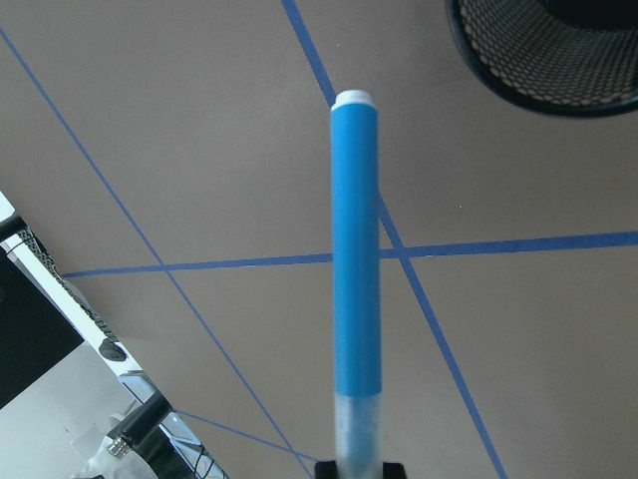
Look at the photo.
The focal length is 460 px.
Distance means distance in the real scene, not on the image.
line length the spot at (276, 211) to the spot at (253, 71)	13.5 cm
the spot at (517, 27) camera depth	20.5 cm
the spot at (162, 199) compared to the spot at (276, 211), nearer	the spot at (276, 211)
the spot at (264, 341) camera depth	61.9 cm
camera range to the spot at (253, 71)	36.6 cm
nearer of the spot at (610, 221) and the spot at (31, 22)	the spot at (610, 221)
